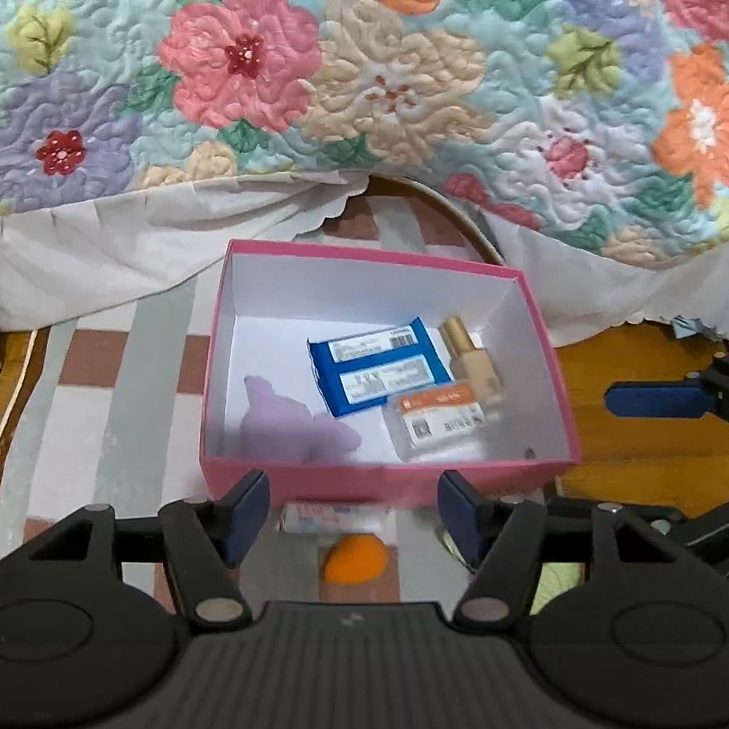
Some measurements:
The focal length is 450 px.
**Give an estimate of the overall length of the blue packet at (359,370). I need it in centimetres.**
12.4 cm.

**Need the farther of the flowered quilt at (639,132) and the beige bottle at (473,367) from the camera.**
The beige bottle.

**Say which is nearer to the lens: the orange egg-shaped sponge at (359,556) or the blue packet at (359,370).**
The orange egg-shaped sponge.

